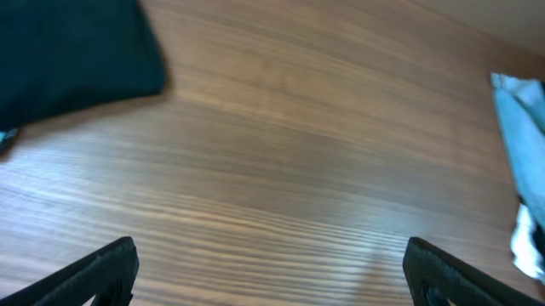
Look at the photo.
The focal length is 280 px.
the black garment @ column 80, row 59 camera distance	281 millimetres
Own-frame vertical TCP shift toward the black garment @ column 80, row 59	Up
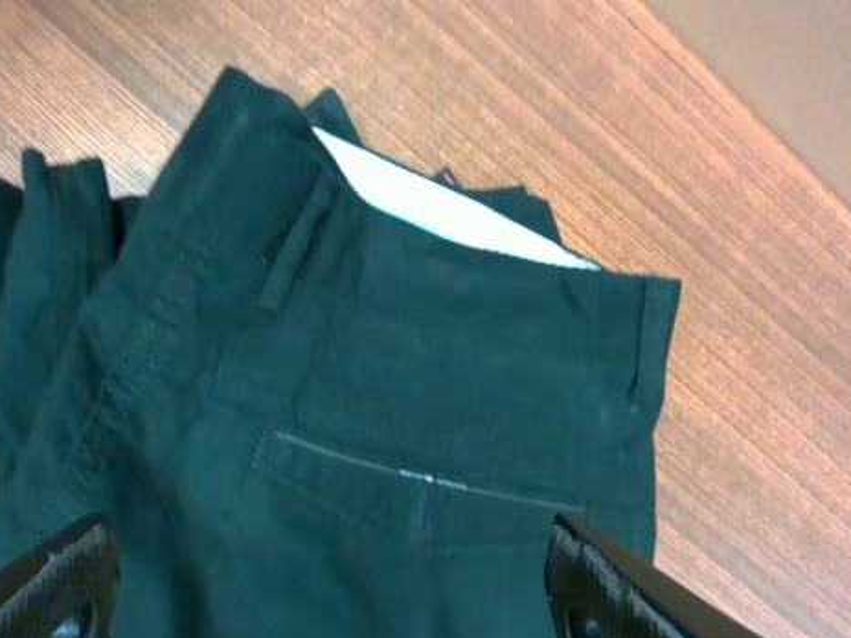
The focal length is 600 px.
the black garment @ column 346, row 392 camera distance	271 millimetres
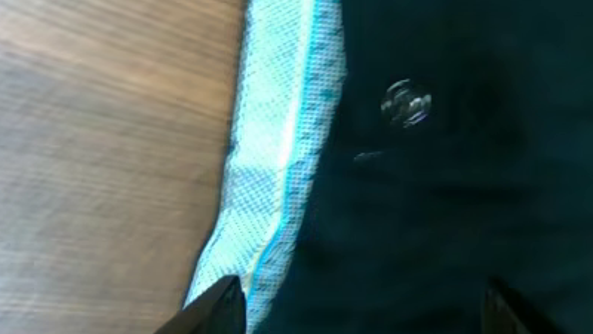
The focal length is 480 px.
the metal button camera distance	177 millimetres
